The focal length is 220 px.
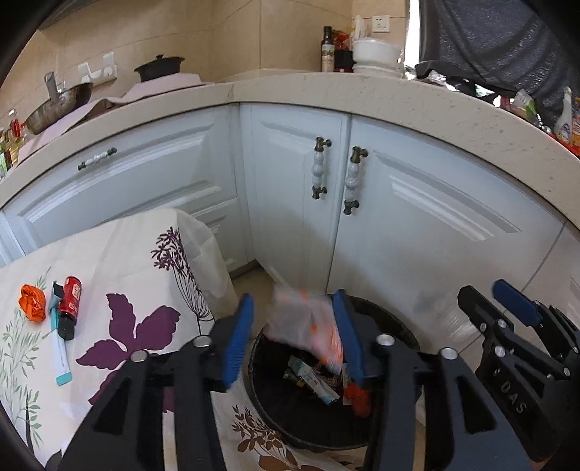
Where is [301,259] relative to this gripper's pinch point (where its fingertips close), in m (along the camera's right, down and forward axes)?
(0.022, 0.009, 0.477)

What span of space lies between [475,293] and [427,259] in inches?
7.90

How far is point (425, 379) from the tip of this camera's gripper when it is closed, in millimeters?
87

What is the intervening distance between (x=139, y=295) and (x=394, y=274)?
1.226 ft

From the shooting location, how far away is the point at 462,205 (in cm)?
21.8

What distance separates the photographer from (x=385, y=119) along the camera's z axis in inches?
9.13

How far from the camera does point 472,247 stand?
222mm

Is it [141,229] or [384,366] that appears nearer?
[384,366]

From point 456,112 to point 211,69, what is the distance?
1.133 m

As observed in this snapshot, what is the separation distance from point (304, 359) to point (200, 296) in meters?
0.271

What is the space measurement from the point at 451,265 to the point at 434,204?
90 mm

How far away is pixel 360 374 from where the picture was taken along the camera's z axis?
6.5cm

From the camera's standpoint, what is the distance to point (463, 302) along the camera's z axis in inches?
4.52

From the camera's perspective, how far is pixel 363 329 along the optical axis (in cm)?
8.5

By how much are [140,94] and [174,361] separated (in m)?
0.658

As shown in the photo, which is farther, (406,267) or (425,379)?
(406,267)

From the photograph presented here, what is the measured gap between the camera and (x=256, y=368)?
292 millimetres

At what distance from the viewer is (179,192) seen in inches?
22.90

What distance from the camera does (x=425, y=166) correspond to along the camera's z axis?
9.42 inches

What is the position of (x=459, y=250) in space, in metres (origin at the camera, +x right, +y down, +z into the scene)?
(0.226, 0.010, 0.240)

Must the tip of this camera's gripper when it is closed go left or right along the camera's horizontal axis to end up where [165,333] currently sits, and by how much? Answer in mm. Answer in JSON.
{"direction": "left", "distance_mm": 102}

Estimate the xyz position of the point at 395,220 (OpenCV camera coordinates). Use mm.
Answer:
(158, -35, 317)

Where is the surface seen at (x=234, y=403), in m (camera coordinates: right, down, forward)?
(-0.063, 0.173, 0.188)

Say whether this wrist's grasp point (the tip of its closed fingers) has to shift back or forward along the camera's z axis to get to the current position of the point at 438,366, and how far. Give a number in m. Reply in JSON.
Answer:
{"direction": "back", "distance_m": 0.071}

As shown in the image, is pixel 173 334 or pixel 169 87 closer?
pixel 173 334

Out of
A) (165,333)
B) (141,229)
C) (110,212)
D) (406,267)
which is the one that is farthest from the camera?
(110,212)

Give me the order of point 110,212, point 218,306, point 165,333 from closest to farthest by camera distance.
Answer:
point 165,333 < point 218,306 < point 110,212
